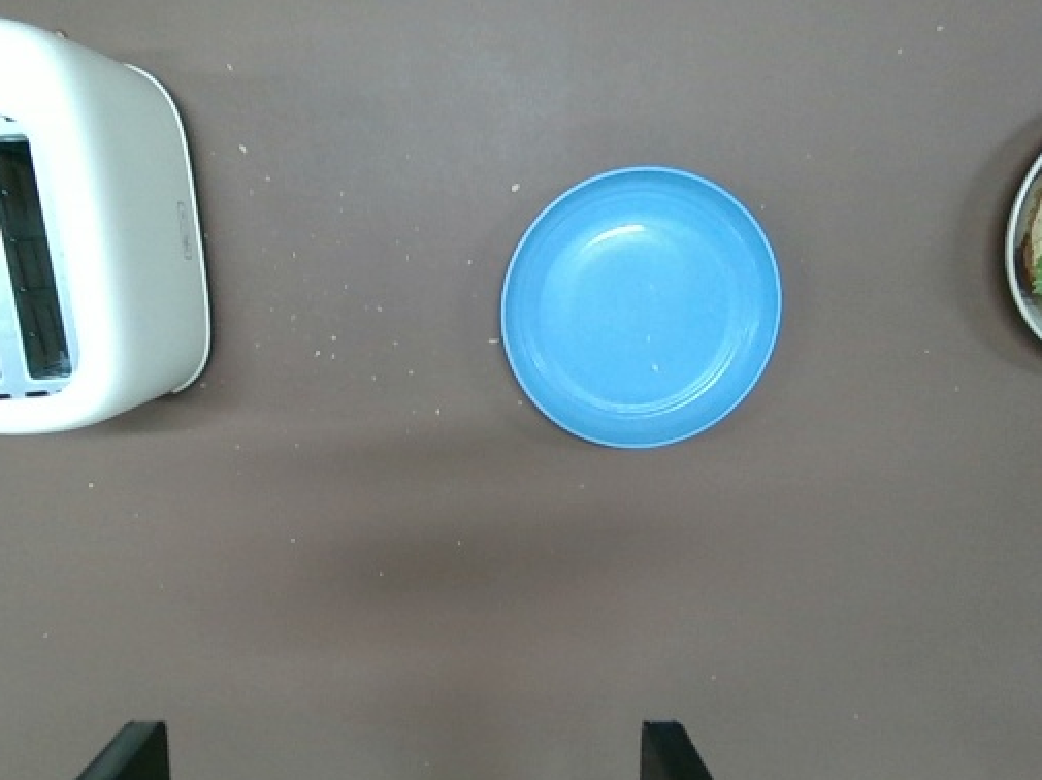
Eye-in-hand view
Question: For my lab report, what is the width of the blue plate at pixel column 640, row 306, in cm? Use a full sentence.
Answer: Width-wise, the blue plate at pixel column 640, row 306 comes in at 19.9 cm.

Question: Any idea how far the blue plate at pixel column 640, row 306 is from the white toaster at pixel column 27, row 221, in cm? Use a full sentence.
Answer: The vector from the blue plate at pixel column 640, row 306 to the white toaster at pixel column 27, row 221 has a length of 40.3 cm.

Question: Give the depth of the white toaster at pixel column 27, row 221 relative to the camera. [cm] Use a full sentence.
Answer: The camera depth at the white toaster at pixel column 27, row 221 is 45.9 cm.

